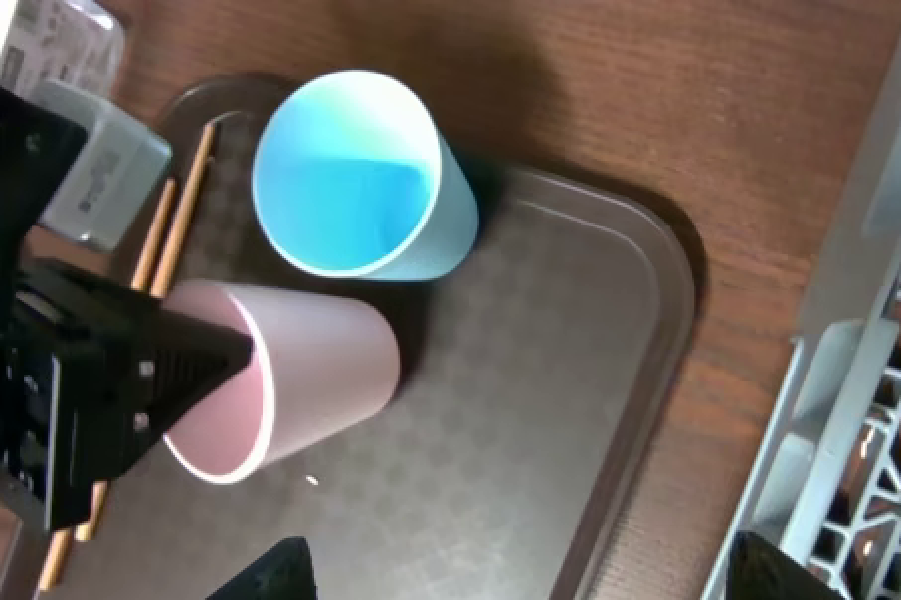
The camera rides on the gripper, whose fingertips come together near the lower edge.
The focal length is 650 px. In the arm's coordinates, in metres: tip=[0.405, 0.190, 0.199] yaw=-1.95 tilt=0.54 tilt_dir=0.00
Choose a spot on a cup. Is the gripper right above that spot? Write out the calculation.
Cup: at (366, 211)
Where the gripper would land: (626, 464)
Error right in the image ≈ -0.116 m
Error up in the image ≈ 0.115 m
Image right, in the arm's axes = (cos(yaw), sin(yaw)) = (cos(-1.95), sin(-1.95)) = (-0.370, -0.929)
Image up, in the arm's axes = (-sin(yaw), cos(yaw)) = (0.929, -0.370)
Move = error right × image right + error up × image up = -0.116 × (-0.370, -0.929) + 0.115 × (0.929, -0.370) = (0.150, 0.065) m
New position = tip + move = (0.405, 0.190) + (0.150, 0.065) = (0.555, 0.255) m
Length of the move = √(0.150² + 0.065²) = 0.163 m
Lined up (within 0.02 m)? 0.163 ≥ 0.02, so no
